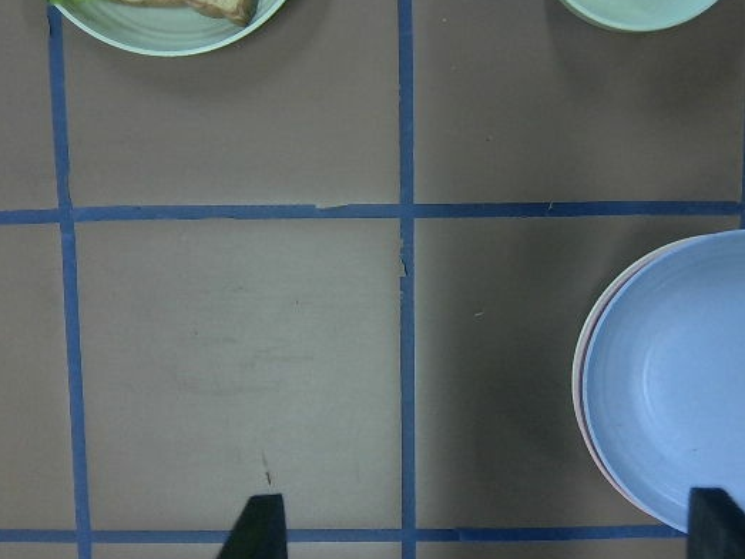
whats the distance to the blue plate at column 732, row 377 from the gripper fingers
Answer: My estimate: 37.7 cm.
